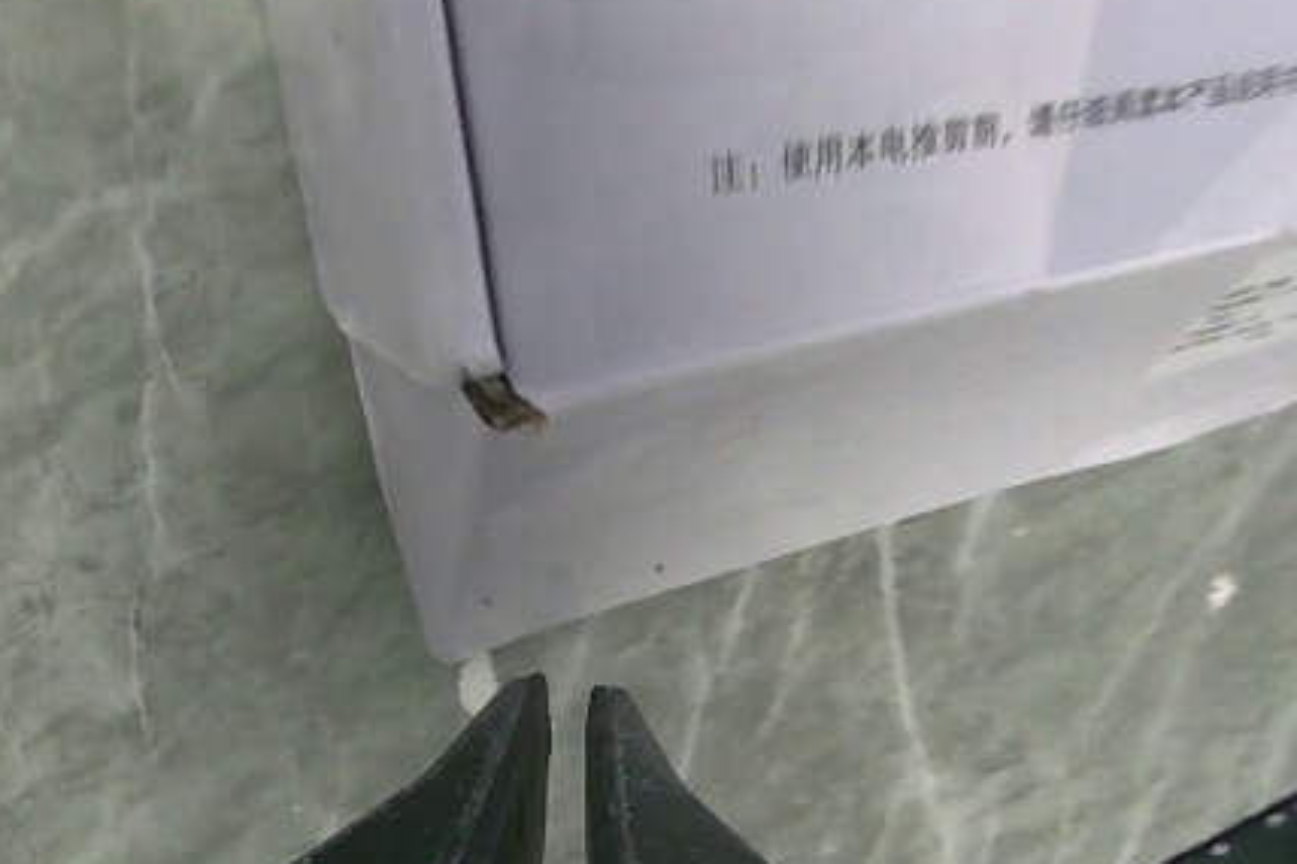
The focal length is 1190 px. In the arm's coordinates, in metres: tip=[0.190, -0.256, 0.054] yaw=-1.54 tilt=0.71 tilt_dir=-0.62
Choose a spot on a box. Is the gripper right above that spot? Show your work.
Box: at (822, 183)
Where the gripper would land: (481, 628)
Error right in the picture ≈ 0.021 m
Error up in the picture ≈ 0.063 m
Picture right, in the arm's axes = (cos(yaw), sin(yaw)) = (cos(-1.54), sin(-1.54)) = (0.031, -1.000)
Picture up, in the arm's axes = (-sin(yaw), cos(yaw)) = (1.000, 0.031)
Move = error right × picture right + error up × picture up = 0.021 × (0.031, -1.000) + 0.063 × (1.000, 0.031) = (0.064, -0.019) m
Goal = tip + move = (0.190, -0.256) + (0.064, -0.019) = (0.254, -0.275) m
Distance to move = √(0.064² + (-0.019)²) = 0.067 m
Lined up (within 0.02 m)? 0.067 ≥ 0.02, so no
